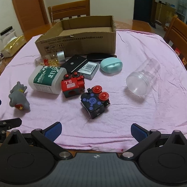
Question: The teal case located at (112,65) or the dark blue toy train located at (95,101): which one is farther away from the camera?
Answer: the teal case

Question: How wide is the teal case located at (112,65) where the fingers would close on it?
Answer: 0.058 m

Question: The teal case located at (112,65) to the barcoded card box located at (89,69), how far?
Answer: 0.056 m

